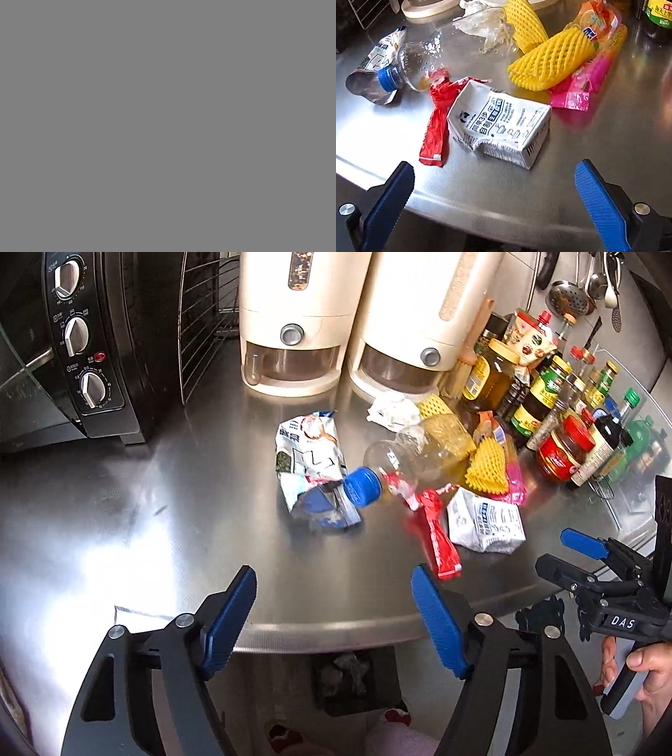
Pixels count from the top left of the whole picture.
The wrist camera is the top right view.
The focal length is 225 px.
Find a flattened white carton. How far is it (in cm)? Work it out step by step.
Location: (501, 129)
Edge pixels: (486, 154), (509, 95)
Apparent span = √((509 − 486)² + (154 − 95)²) = 63 px
True span ≈ 5.6 cm
Depth = focal length × true span / apparent span = 225 × 5.6 / 63 = 20.0 cm
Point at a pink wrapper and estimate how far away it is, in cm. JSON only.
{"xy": [584, 83], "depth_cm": 18.6}
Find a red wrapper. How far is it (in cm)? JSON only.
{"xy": [437, 120], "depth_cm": 22.1}
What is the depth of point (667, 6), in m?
0.194
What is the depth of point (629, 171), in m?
0.161
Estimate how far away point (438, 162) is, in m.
0.199
